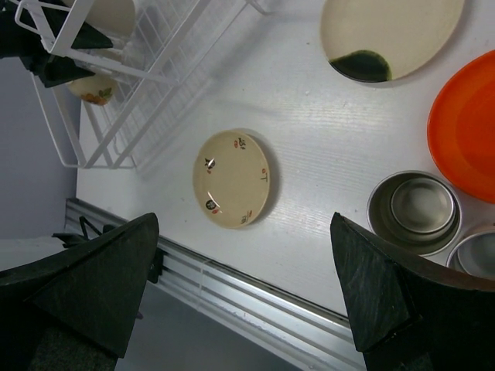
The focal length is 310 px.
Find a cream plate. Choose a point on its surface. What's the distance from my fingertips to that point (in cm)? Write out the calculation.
Where the fingertips would meet: pixel (242, 221), depth ~ 14.9 cm
Cream plate: pixel (230, 178), depth ~ 48.3 cm
Ahead = object depth - fingertip depth = 48.3 - 14.9 = 33.4 cm
Right of the fingertips ~ -3.0 cm
Down from the fingertips ~ -2.8 cm
Total distance = sqrt(ahead**2 + right**2 + down**2) = sqrt(33.4**2 + (-3.0)**2 + (-2.8)**2) = 33.7 cm
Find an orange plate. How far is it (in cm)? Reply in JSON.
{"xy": [468, 127], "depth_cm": 30.5}
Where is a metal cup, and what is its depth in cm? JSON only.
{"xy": [414, 209], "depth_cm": 34.1}
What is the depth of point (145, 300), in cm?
62.4
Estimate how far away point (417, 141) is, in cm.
33.7
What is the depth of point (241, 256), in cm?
48.2
